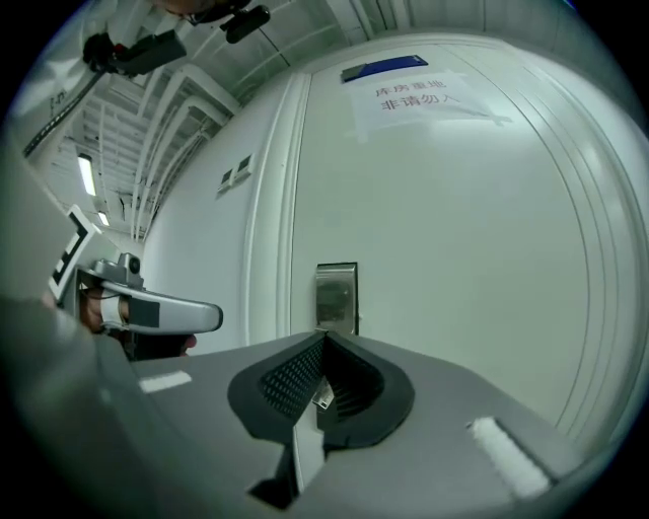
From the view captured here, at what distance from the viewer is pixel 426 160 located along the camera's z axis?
19.7 cm

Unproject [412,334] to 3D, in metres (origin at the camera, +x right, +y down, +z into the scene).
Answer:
(0.114, 0.101, 0.178)

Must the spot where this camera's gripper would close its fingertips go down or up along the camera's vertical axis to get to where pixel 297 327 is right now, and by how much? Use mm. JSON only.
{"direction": "down", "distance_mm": 72}

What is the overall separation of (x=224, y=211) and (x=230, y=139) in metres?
0.500

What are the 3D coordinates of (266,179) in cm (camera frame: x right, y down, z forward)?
(-14.6, -19.0, 33.1)

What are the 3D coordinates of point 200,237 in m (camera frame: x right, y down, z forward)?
(-0.515, -0.085, 0.516)

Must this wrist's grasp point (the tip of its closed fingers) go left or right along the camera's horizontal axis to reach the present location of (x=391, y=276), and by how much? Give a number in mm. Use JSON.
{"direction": "right", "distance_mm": 98}

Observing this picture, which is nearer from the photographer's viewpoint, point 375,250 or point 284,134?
point 375,250

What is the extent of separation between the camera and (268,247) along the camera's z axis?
30.1 cm

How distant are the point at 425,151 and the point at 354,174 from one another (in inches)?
5.13

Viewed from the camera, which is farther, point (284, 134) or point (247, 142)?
point (247, 142)

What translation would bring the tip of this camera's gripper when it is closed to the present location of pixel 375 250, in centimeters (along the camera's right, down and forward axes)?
(7.9, -6.4, 11.3)

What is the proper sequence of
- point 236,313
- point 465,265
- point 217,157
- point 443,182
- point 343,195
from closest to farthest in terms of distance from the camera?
point 465,265 < point 443,182 < point 343,195 < point 236,313 < point 217,157

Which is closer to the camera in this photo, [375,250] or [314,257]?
[375,250]

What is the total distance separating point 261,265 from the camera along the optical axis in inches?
11.68

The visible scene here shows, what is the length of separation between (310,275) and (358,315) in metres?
0.104

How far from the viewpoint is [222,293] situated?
14.74 inches

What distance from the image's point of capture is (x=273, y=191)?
32.2cm

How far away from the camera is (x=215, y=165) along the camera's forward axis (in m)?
0.598

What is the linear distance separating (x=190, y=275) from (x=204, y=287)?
188 mm

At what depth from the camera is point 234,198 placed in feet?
1.387

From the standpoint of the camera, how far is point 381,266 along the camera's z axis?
8.36 inches

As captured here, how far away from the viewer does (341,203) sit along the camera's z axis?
25.8 centimetres

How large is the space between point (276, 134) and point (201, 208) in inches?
19.54

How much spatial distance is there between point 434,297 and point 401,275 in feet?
0.177

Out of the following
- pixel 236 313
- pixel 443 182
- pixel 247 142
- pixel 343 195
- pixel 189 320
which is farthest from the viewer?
pixel 247 142

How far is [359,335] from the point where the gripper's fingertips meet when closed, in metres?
0.130
